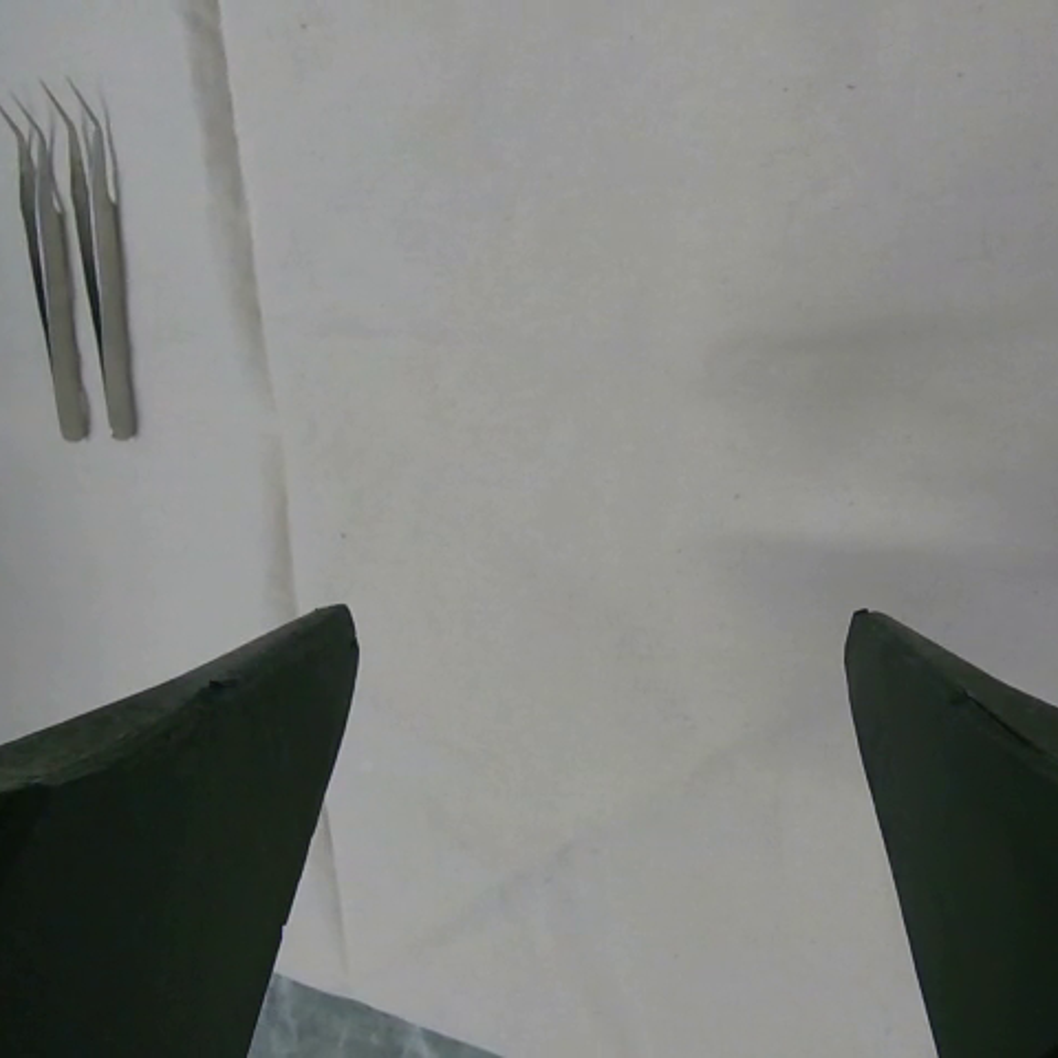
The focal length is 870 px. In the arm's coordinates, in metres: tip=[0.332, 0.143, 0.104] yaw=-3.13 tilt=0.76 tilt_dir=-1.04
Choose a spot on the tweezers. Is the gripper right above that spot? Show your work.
Tweezers: at (45, 221)
Where the gripper would land: (757, 524)
Error right in the picture ~ -0.268 m
Error up in the picture ~ 0.088 m
Picture right, in the arm's axes = (cos(yaw), sin(yaw)) = (cos(-3.13), sin(-3.13)) = (-1.000, -0.012)
Picture up, in the arm's axes = (-sin(yaw), cos(yaw)) = (0.012, -1.000)
Move = error right * picture right + error up * picture up = -0.268 * (-1.000, -0.012) + 0.088 * (0.012, -1.000) = (0.269, -0.085) m
Goal = tip + move = (0.332, 0.143) + (0.269, -0.085) = (0.601, 0.058) m
Length of the move = sqrt(0.269**2 + (-0.085)**2) = 0.282 m
Lined up (within 0.02 m)? 0.282 >= 0.02, so no
